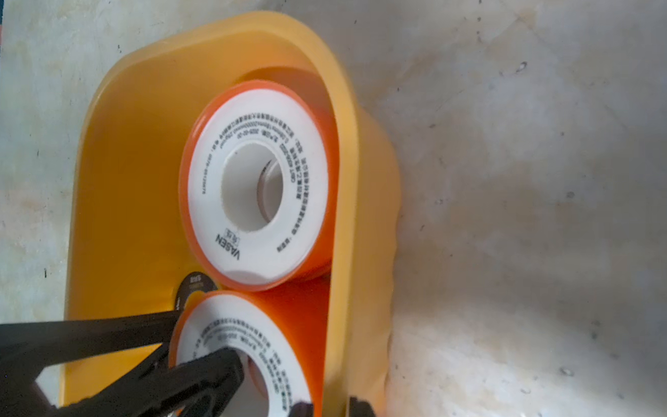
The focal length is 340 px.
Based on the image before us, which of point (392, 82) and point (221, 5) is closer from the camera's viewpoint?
point (392, 82)

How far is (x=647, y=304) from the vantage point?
0.109 metres

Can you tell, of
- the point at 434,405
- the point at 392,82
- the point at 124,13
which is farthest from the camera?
the point at 124,13

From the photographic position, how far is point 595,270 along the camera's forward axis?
4.55 inches

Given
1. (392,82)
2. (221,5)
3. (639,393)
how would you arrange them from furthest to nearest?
(221,5) → (392,82) → (639,393)

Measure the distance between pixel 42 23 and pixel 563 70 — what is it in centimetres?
50.5

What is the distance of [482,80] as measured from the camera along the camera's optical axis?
5.44 inches

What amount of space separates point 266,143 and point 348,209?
0.050 m

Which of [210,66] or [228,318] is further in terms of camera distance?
[210,66]

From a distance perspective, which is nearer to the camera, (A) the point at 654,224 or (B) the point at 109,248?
(A) the point at 654,224

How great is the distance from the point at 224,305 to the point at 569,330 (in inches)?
4.74

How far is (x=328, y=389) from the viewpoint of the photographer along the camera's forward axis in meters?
0.086

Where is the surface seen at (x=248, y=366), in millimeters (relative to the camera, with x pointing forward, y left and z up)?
(125, 32, -56)

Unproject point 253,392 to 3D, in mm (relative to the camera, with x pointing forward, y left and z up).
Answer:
(123, 30, -65)

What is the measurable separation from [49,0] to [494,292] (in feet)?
1.679

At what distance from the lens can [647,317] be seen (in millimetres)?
108

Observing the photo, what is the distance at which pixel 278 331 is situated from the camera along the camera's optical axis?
111mm

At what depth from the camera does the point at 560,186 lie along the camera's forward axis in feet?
0.402

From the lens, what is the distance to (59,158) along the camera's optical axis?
337 millimetres

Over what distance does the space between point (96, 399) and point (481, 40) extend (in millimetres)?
176

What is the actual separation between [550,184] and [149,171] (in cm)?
18.6

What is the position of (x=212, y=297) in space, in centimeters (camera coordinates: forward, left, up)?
(12.6, 4.6, -3.2)

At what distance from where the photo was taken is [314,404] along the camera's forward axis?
0.104 meters
